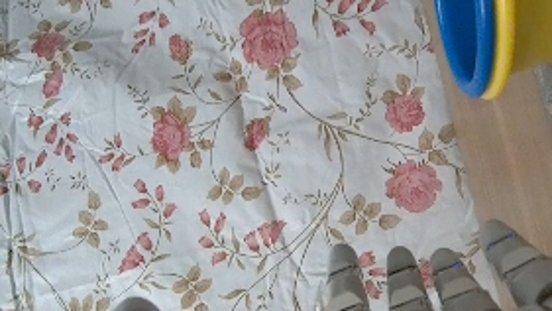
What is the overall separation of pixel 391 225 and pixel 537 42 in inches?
13.87

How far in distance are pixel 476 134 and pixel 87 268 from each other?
0.514 m

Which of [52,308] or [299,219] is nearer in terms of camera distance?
[299,219]

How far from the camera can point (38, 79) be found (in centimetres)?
71.3

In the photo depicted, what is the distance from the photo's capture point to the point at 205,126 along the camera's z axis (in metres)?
0.618

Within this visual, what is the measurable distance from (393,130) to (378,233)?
0.119 meters

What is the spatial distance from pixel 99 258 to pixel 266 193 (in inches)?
9.47

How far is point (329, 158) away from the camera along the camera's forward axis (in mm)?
551

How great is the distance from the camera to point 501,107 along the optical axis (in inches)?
12.33

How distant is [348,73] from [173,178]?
0.858ft

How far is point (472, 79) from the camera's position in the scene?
0.198 metres

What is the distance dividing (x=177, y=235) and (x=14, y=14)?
427mm

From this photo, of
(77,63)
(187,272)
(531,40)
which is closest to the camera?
(531,40)

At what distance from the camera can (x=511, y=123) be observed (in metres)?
0.298

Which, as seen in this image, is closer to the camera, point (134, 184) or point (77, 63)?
point (134, 184)

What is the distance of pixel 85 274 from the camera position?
61.6cm

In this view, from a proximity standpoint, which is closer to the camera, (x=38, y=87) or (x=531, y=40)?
(x=531, y=40)

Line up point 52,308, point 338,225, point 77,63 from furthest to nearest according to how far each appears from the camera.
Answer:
point 77,63 → point 52,308 → point 338,225

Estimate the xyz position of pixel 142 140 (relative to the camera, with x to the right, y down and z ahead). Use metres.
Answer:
(-0.174, -0.013, 0.639)

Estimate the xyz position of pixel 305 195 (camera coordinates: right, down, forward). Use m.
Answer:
(0.039, 0.047, 0.546)

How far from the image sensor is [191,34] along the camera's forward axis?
674 millimetres

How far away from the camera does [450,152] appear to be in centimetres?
49.8

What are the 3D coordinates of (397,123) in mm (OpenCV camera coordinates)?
(152, -36, 534)
